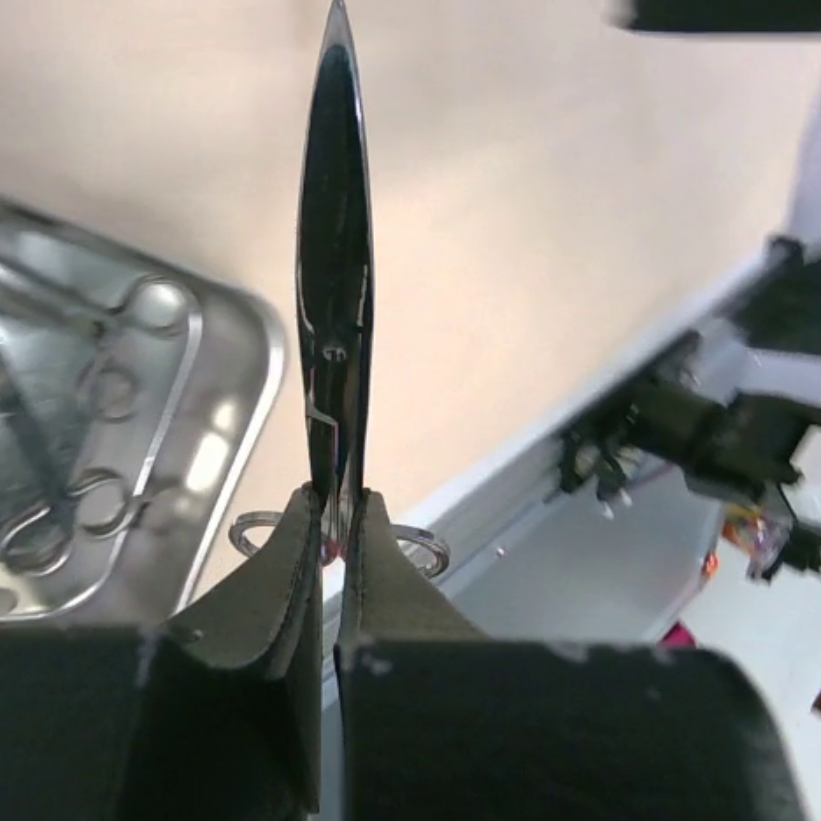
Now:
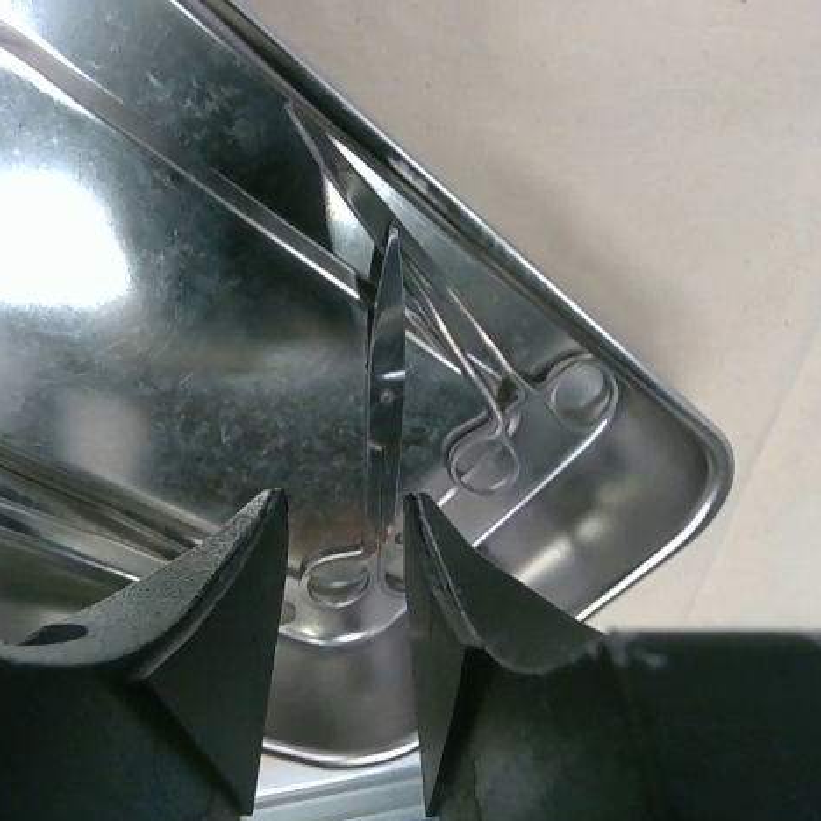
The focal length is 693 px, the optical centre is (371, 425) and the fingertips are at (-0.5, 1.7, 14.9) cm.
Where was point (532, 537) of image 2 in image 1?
[187, 438]
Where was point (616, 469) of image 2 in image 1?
[217, 354]
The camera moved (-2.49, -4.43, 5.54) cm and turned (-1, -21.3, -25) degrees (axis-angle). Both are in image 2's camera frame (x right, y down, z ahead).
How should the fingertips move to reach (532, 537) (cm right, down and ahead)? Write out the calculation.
In image 1: (187, 438)
Lens distortion: small
Corrected for the turn = (187, 438) rotated by (1, 21.3, 25) degrees = (455, 404)
Disparity in y = 404 − 537 = -133 px
Pixels from centre = 404 − 425 = -21 px
Depth = (focal length × move down − pixels from centre × move ahead) / disparity = (693 × (-4.43) − (-21) × 5.54) / (-133) = (-3069.99 − (-116.34)) / (-133) = -2953.65 / (-133) = 22.2 cm
Right of the camera = (x − centre x) × depth / focal length = (532 − 371) × 22.2 / 693 = 5.2 cm
Down from the camera = (y − centre y) × depth / focal length = (537 − 425) × 22.2 / 693 = 3.6 cm
From the fingertips = (right, down, depth) − fingertips = (5.2, 3.6, 22.2) − (-0.5, 1.7, 14.9) = (5.7, 1.9, 7.3) cm
Between the fingers? no
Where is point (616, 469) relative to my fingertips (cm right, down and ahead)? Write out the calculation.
In image 1: (217, 354)
Lens distortion: small
Corrected for the turn = (217, 354) rotated by (1, 21.3, 25) degrees = (517, 340)
Disparity in y = 340 − 469 = -129 px
Pixels from centre = 340 − 425 = -85 px
Depth = (focal length × move down − pixels from centre × move ahead) / disparity = (693 × (-4.43) − (-85) × 5.54) / (-129) = (-3069.99 − (-470.9)) / (-129) = -2599.09 / (-129) = 20.1 cm
Right of the camera = (x − centre x) × depth / focal length = (616 − 371) × 20.1 / 693 = 7.1 cm
Down from the camera = (y − centre y) × depth / focal length = (469 − 425) × 20.1 / 693 = 1.3 cm
From the fingertips = (right, down, depth) − fingertips = (7.1, 1.3, 20.1) − (-0.5, 1.7, 14.9) = (7.6, -0.4, 5.2) cm
Between the fingers? no
